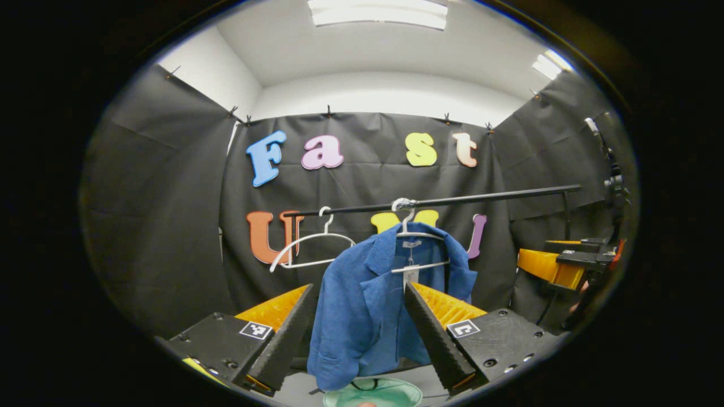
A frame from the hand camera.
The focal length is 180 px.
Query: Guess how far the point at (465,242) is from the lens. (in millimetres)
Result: 787 mm.
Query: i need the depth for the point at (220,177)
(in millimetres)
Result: 774 mm.
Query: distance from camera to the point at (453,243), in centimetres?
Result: 36.7 cm.
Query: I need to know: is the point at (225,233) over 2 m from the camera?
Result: No.
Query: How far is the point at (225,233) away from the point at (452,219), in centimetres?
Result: 115.6 cm.
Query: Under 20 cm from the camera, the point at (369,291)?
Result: No.
